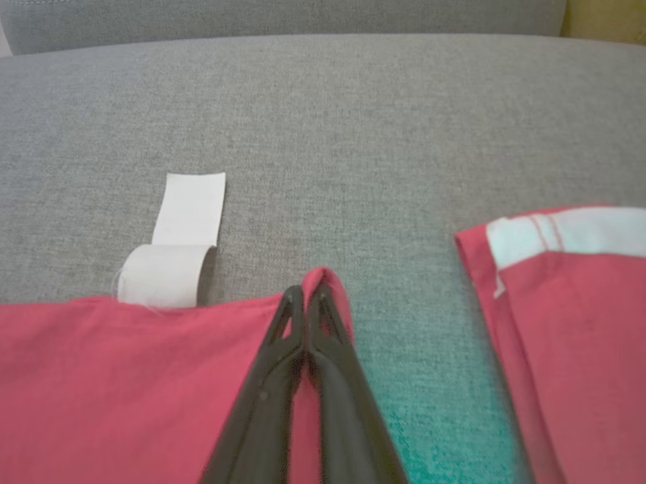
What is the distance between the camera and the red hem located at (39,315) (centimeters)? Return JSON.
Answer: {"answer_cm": 10.4}
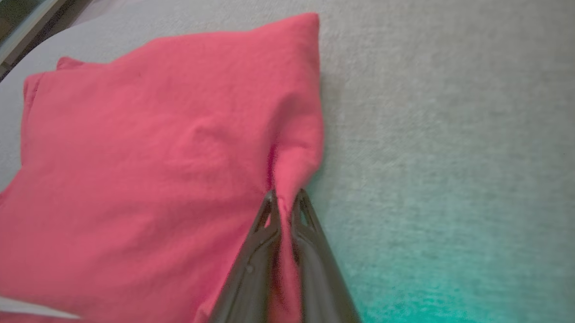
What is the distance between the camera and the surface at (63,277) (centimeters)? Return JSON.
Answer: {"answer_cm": 8.9}
